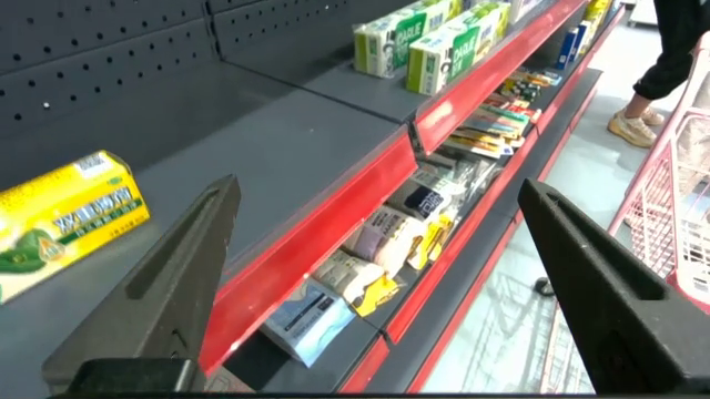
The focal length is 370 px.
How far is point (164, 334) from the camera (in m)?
0.082
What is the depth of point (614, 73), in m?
2.492
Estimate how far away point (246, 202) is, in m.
0.281
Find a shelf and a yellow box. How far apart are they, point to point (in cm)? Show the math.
Shelf: pixel (301, 144), depth ≈ 33.6 cm
Yellow box: pixel (72, 216), depth ≈ 23.4 cm
Gap across the image ≈ 14.7 cm
Depth gap = 33.6 − 23.4 = 10.2 cm
Straight-line distance = √(gap across the image² + depth gap²) = √(14.7² + 10.2²) = 17.9 cm
